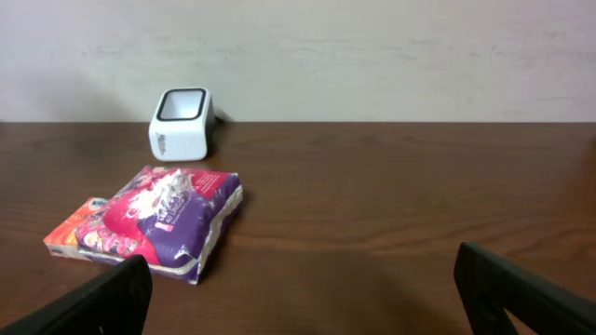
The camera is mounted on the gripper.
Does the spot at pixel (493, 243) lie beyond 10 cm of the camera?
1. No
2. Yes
2.
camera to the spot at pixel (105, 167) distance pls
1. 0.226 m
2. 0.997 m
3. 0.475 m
3.
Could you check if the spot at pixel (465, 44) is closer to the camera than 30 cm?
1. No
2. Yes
1.
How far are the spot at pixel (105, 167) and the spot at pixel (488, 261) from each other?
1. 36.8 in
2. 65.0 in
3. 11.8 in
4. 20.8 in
4.
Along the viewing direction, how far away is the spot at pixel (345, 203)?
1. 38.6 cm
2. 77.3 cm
1.
